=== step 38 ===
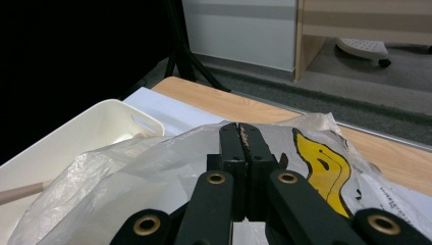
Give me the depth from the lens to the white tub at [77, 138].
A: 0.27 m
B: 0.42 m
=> B
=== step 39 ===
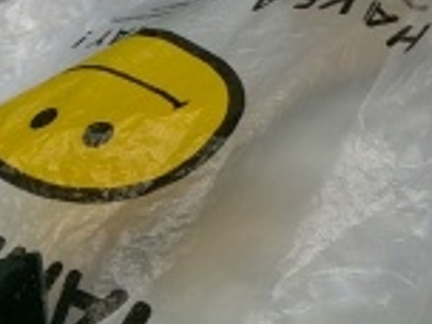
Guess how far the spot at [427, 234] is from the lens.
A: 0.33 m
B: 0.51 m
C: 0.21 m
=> C
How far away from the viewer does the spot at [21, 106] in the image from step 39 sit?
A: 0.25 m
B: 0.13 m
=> A
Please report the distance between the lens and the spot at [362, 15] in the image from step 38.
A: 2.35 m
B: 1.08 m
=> B
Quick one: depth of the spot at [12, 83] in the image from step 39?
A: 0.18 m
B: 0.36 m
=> B
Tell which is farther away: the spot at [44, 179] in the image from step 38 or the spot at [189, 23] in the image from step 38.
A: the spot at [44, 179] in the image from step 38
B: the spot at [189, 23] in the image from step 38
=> B
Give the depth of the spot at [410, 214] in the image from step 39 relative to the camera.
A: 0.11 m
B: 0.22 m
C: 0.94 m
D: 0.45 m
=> B
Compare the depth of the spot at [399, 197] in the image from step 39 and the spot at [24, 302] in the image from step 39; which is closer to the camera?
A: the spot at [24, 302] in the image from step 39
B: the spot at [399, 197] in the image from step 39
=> A
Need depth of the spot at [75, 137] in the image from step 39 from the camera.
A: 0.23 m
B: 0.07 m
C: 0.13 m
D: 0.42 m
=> A
